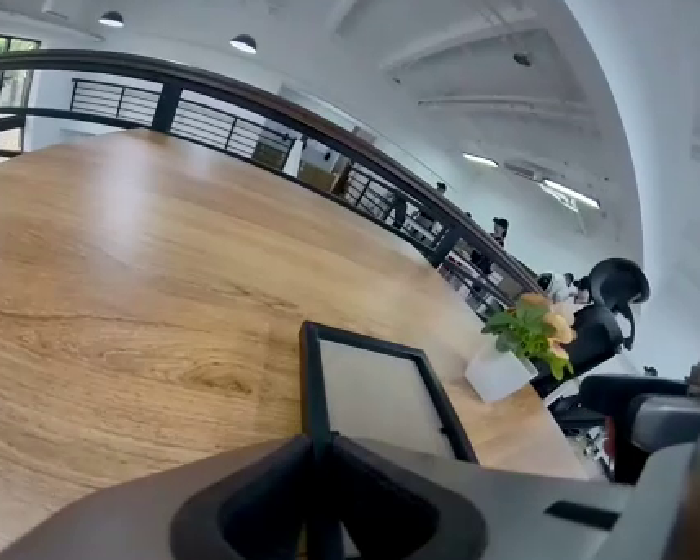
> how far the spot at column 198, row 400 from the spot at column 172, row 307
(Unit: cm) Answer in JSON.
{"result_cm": 7.0}
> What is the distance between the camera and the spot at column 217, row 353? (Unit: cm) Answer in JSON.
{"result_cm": 13.0}
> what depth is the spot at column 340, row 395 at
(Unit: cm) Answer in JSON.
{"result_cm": 13.1}
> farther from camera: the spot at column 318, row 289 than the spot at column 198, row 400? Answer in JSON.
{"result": true}
